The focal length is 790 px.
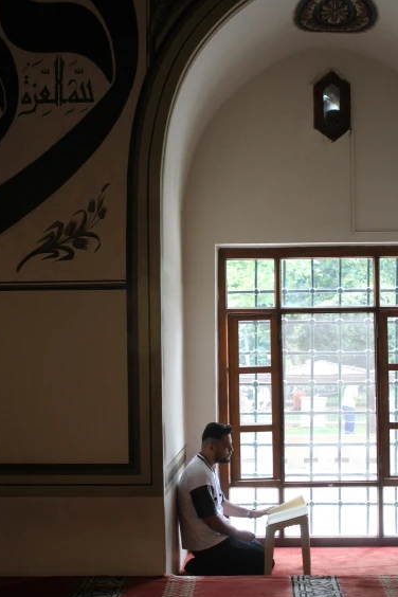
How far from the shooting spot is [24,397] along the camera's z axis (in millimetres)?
4305

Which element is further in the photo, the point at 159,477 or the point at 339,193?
the point at 339,193

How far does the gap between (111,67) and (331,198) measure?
2.04m

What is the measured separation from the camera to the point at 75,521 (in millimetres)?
4221

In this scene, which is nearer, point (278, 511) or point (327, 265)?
point (278, 511)

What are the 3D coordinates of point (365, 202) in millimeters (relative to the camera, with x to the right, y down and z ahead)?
(1194, -685, 5703)

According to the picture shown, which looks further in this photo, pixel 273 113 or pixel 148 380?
pixel 273 113

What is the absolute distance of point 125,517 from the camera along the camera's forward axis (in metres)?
4.22

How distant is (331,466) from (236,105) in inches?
107

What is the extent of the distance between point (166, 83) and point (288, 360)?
7.72 feet

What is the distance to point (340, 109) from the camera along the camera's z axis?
5.75m

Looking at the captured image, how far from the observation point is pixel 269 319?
19.2 feet

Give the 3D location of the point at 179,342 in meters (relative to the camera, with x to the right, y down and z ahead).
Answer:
(-0.13, 0.30, 5.35)

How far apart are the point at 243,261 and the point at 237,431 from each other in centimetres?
125

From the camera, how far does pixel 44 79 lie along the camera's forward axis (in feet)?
14.4

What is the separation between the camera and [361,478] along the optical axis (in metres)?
5.74

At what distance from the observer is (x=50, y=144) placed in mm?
4354

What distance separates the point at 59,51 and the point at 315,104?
2122 mm

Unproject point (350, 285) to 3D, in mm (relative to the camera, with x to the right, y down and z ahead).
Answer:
(1119, -97, 5841)

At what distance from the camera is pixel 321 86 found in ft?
18.9

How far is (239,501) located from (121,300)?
225 centimetres
